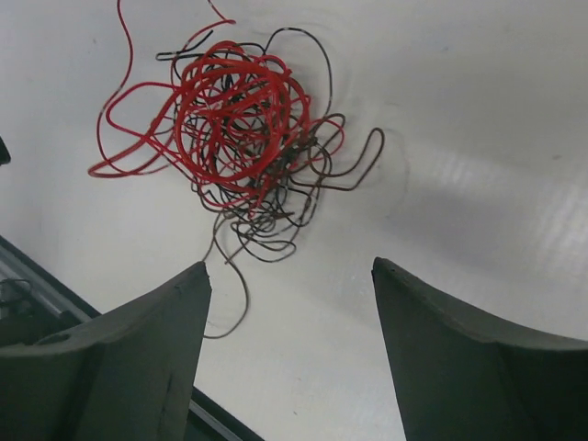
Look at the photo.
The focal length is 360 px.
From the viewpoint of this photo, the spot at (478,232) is 18.8 cm away.
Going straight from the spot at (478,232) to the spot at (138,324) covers 17.1 cm.
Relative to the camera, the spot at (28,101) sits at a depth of 41.7 cm.
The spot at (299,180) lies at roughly 24.0 cm from the camera.
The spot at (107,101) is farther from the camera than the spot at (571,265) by 17.0 cm.
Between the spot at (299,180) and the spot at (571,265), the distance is 15.5 cm.
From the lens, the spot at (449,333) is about 7.8 cm away.
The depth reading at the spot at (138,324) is 8.4 cm.
